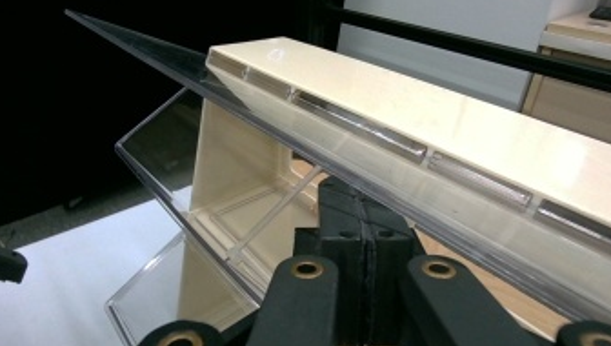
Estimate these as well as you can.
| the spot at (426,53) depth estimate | 54.3in. |
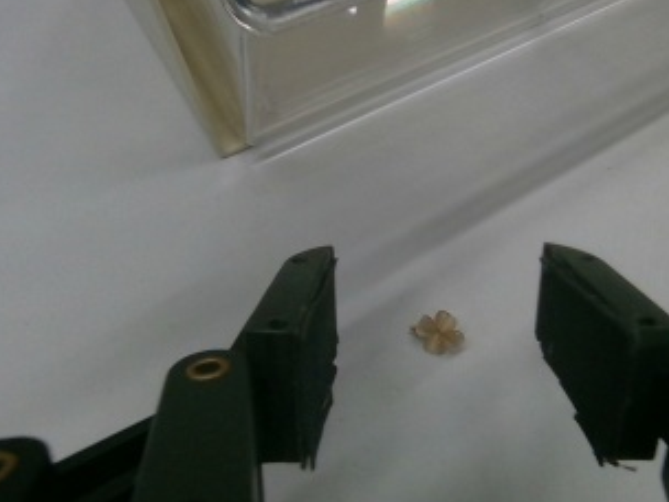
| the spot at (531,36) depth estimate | 7.2in. |
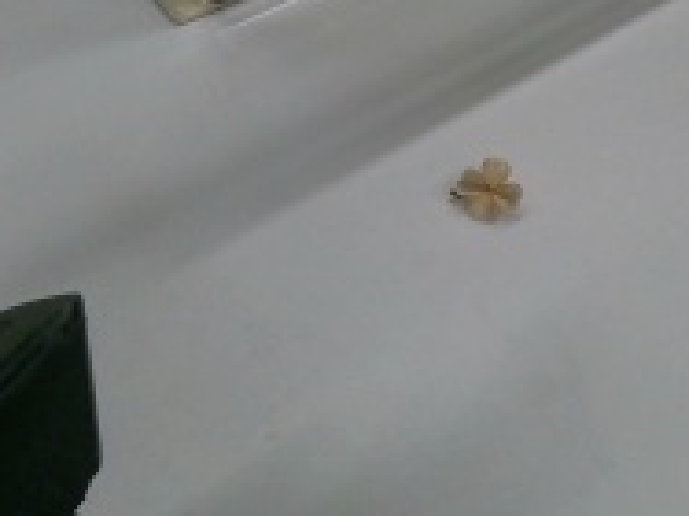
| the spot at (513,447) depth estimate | 5.4in. |
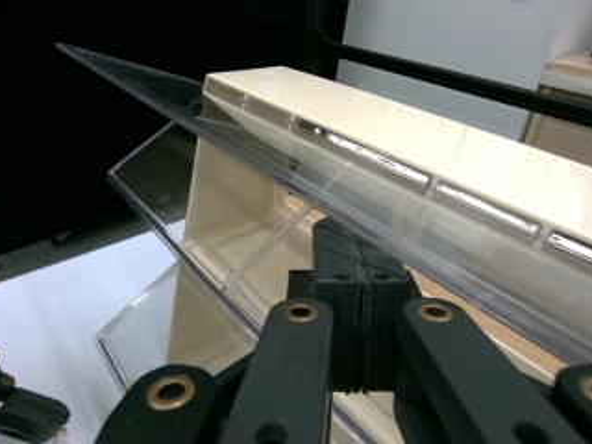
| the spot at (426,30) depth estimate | 49.2in. |
